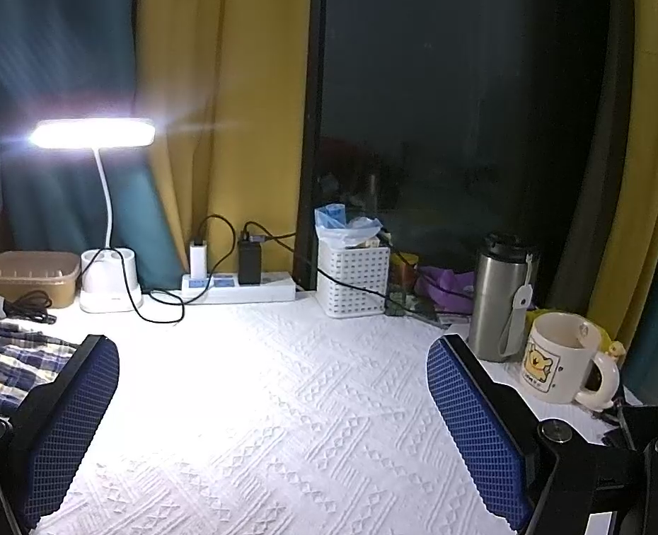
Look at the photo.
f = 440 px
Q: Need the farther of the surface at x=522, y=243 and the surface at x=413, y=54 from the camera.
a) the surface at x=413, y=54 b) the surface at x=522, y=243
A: a
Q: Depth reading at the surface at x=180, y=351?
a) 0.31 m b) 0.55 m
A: b
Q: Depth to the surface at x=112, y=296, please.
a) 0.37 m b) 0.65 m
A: b
